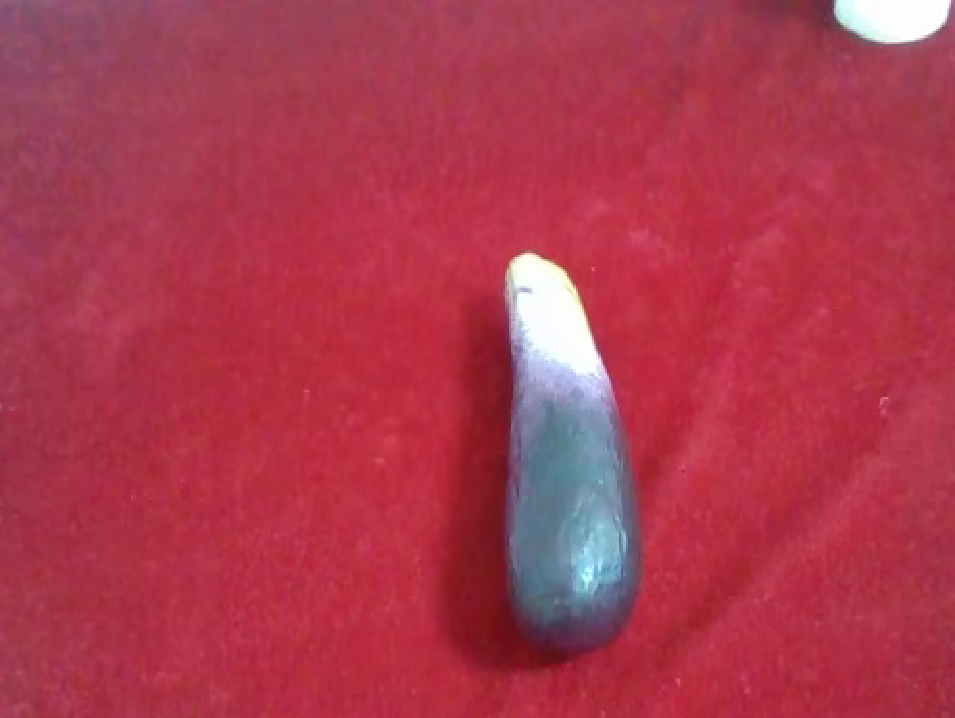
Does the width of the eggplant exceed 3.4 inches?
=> no
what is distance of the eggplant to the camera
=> Around 15.3 inches.
